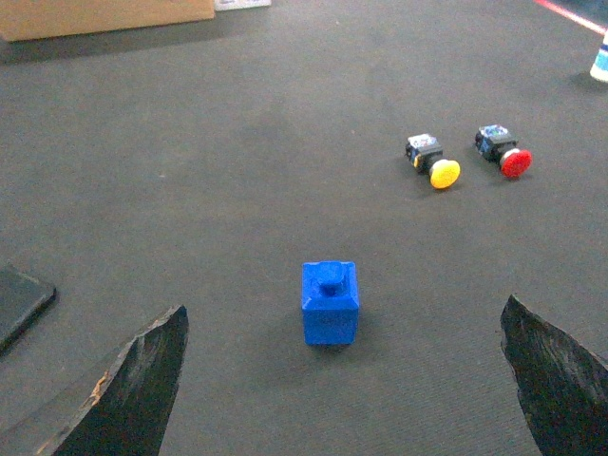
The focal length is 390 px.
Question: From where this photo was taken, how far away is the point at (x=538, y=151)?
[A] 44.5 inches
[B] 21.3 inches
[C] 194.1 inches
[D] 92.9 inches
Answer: [B] 21.3 inches

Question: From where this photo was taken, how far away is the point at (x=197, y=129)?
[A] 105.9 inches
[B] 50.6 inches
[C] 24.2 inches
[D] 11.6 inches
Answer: [C] 24.2 inches

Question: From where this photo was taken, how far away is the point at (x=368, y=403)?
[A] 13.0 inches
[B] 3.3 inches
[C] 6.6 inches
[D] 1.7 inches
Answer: [A] 13.0 inches

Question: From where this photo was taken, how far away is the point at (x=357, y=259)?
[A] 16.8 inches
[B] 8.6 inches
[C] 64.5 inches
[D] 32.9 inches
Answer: [A] 16.8 inches

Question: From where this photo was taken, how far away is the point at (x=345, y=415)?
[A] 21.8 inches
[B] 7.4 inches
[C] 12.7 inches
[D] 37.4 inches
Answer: [C] 12.7 inches

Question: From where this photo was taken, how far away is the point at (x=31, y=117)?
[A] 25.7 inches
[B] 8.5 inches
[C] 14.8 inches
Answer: [A] 25.7 inches

